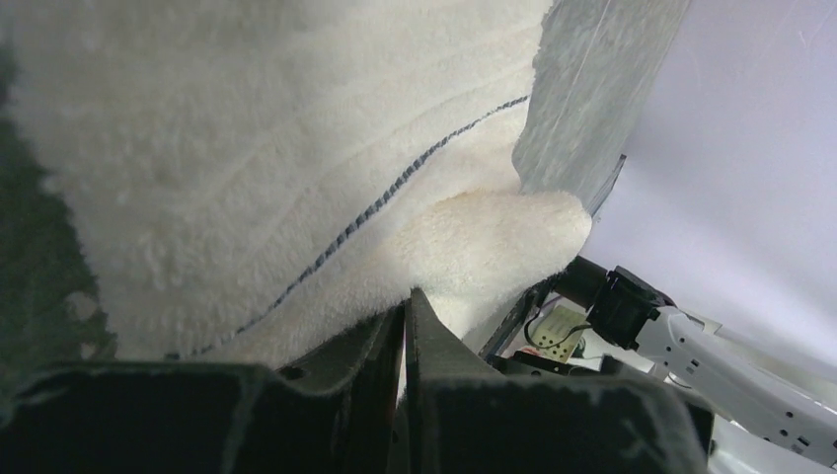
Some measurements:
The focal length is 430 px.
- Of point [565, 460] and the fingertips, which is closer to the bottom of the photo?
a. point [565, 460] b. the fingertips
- a. point [565, 460]
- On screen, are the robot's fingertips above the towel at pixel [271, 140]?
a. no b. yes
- a. no
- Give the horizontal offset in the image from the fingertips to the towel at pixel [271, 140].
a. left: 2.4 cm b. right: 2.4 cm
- a. left: 2.4 cm
